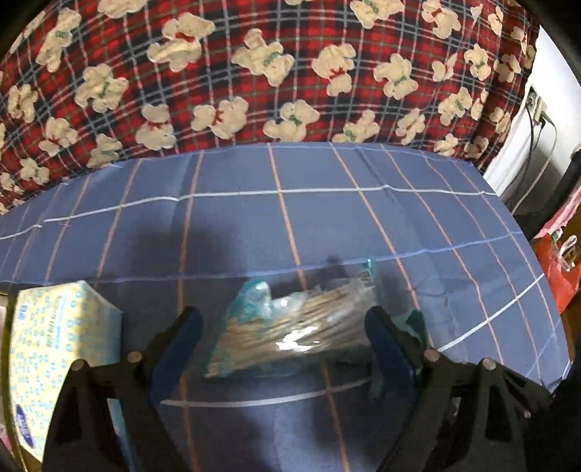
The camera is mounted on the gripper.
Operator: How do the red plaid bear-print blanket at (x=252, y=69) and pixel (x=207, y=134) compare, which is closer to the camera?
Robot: the red plaid bear-print blanket at (x=252, y=69)
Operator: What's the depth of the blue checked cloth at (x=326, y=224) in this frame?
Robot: 204 millimeters
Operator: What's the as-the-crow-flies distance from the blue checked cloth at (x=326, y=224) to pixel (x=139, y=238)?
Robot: 173 millimeters
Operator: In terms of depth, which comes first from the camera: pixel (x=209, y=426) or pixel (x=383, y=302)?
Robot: pixel (x=209, y=426)
